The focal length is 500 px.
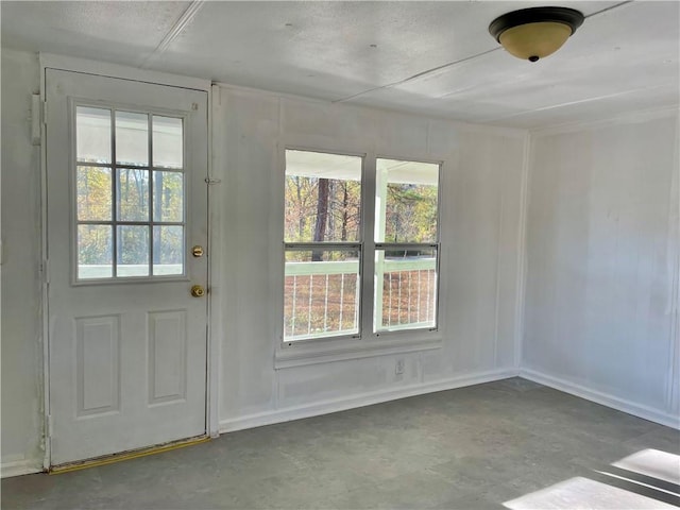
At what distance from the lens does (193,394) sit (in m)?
3.13

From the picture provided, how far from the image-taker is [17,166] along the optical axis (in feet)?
8.55

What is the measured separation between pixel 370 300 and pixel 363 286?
13 cm

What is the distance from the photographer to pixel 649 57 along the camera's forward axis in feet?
8.08

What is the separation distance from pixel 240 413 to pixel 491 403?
1.95m

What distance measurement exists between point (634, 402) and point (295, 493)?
2.74 m

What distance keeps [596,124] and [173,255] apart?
3.37 metres

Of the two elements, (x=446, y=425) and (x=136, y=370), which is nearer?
(x=136, y=370)

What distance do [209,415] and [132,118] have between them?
188 cm

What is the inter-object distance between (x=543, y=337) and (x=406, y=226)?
1.67m

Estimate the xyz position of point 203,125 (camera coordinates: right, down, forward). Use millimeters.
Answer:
(-838, -792, 3051)

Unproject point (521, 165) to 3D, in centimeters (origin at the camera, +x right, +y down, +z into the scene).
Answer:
(164, -81, 450)

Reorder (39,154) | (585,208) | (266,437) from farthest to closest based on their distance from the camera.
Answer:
(585,208) → (266,437) → (39,154)

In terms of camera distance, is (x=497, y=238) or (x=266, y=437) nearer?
(x=266, y=437)

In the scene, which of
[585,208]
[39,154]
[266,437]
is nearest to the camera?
[39,154]

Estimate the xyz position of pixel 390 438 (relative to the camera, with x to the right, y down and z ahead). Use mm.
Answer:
(329, 1193, 3238)

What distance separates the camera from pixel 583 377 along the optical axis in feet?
13.5

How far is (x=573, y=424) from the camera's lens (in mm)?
3525

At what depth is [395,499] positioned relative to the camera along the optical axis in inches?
98.9

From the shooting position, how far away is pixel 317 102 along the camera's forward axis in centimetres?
348

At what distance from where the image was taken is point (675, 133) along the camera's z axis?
349 cm

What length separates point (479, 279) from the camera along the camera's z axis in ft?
14.3
